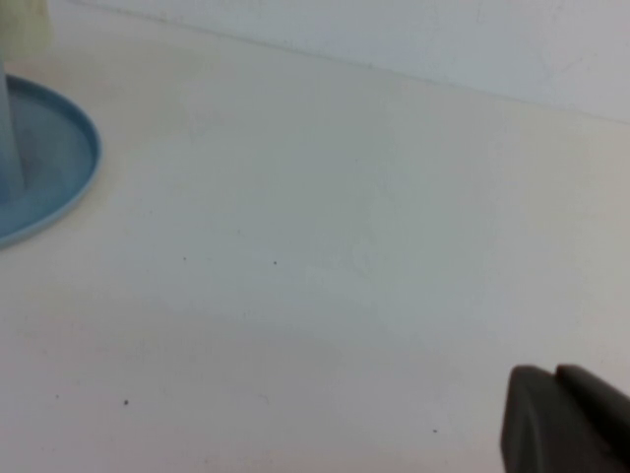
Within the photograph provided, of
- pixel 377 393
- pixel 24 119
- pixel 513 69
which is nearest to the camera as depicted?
pixel 377 393

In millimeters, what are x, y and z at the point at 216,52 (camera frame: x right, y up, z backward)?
(-79, 165, -516)

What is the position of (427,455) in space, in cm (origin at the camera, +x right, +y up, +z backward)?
(5.5, -9.6, -27.0)

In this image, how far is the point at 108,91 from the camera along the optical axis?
0.444m

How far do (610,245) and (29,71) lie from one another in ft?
1.422

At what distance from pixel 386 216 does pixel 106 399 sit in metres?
0.208

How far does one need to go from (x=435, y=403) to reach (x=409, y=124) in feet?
0.855

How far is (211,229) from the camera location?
35.3 cm

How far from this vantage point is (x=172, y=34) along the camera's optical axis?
524 mm

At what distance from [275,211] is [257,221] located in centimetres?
1.6

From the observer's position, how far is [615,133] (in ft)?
1.792

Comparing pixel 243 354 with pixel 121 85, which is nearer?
pixel 243 354

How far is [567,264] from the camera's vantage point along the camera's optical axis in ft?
1.271

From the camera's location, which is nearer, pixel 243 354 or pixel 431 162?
pixel 243 354

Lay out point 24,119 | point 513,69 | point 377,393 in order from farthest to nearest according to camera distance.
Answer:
point 513,69
point 24,119
point 377,393

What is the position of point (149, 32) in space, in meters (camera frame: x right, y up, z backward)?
(-0.137, 0.184, -0.519)

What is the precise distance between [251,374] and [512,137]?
0.331m

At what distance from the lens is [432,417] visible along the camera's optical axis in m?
0.285

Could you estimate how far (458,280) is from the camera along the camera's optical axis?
357mm

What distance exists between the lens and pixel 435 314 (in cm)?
33.4

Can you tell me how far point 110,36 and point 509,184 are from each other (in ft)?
1.130

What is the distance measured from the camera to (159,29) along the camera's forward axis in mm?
527

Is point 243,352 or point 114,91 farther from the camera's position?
point 114,91
